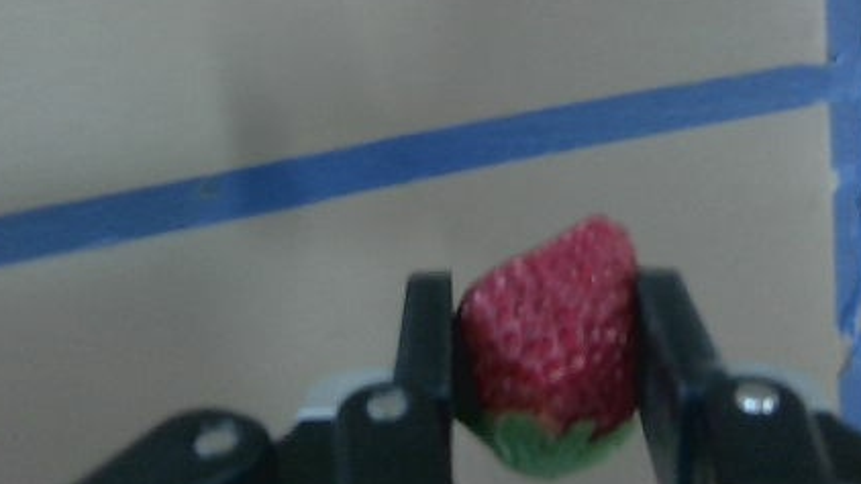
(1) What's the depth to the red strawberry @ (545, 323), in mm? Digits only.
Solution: 149
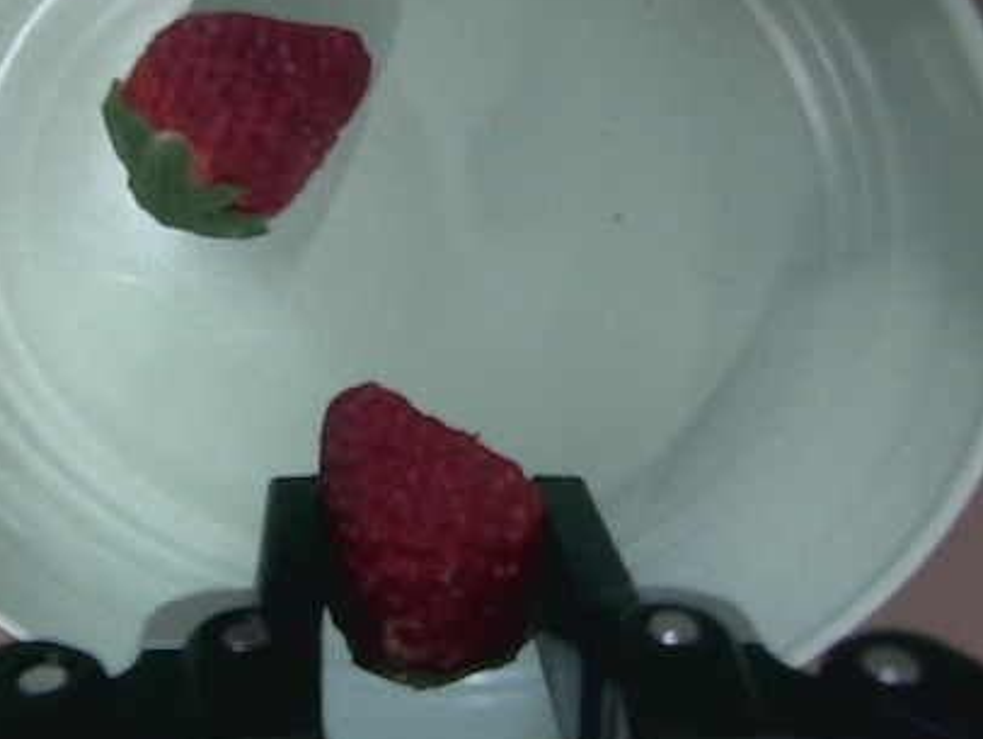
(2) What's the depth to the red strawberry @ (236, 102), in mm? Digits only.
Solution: 153
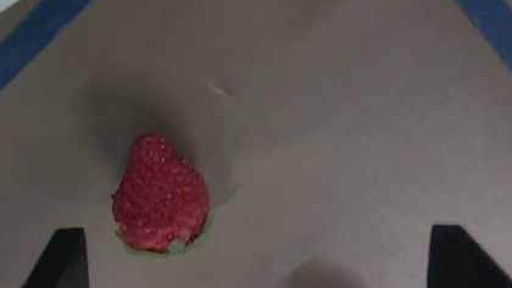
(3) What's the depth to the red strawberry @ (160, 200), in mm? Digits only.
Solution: 169
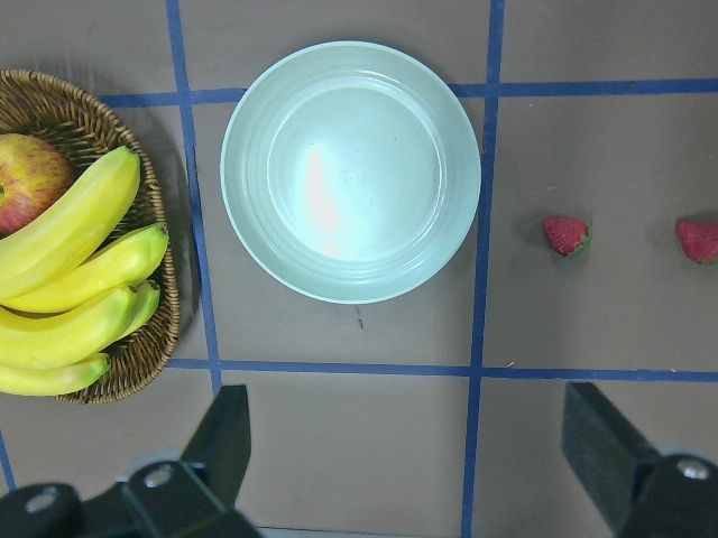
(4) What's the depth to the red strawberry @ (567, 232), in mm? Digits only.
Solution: 395
